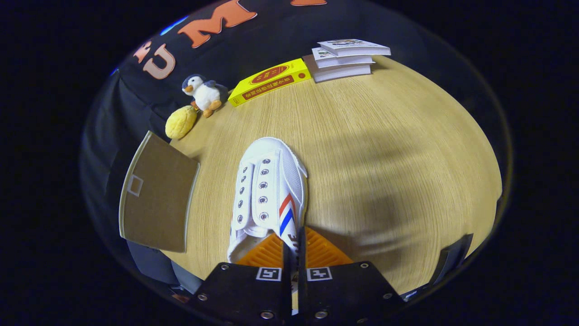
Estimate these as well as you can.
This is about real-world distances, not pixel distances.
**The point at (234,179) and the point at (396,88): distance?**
approximately 386 mm

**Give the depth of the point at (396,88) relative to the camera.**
approximately 210 mm

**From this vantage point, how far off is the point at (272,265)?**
approximately 79 mm

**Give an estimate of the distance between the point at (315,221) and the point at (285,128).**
approximately 188 mm

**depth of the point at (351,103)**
approximately 233 mm

